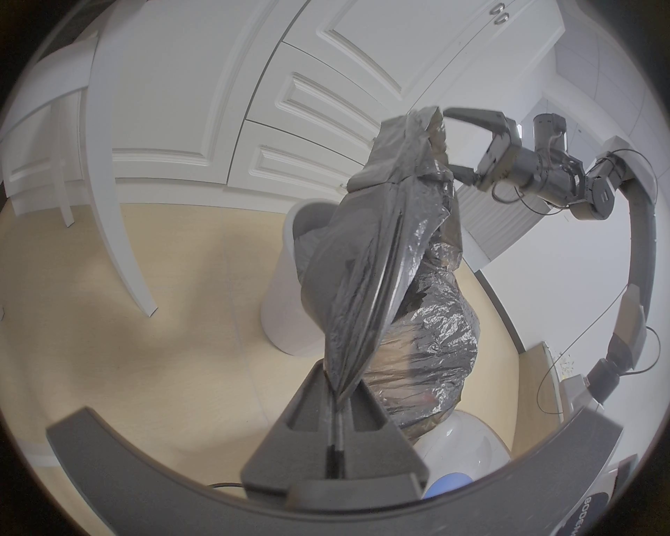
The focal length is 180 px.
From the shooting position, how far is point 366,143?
477 mm

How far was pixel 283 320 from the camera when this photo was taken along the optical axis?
0.270m

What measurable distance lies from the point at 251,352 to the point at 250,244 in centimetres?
28.2

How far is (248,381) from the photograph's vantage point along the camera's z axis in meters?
0.273

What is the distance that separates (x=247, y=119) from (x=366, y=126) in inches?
12.44

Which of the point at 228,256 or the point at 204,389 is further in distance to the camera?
the point at 228,256

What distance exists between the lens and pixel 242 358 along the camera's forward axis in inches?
11.55

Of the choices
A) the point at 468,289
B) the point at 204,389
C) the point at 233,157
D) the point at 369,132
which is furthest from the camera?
the point at 468,289

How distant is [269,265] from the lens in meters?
0.456

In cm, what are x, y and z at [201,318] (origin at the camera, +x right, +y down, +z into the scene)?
(-25.4, 9.5, 29.2)

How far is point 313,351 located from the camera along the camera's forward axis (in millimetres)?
341

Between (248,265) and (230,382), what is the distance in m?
0.265

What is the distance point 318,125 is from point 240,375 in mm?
577

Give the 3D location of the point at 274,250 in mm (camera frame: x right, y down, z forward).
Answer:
(-168, -54, 495)

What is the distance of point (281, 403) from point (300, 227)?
0.313 metres

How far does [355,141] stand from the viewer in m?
0.458

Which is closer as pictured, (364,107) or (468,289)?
(364,107)

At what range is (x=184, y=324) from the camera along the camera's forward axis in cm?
26.7

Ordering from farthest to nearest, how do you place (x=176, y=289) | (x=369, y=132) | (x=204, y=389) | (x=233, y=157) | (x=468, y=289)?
(x=468, y=289) → (x=369, y=132) → (x=233, y=157) → (x=176, y=289) → (x=204, y=389)

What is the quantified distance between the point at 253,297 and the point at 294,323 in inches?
6.90

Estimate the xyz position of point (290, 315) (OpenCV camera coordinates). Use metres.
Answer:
(-0.062, 0.066, 0.249)

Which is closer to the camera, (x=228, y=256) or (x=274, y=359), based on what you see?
(x=274, y=359)

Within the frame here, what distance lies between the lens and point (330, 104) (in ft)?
1.115
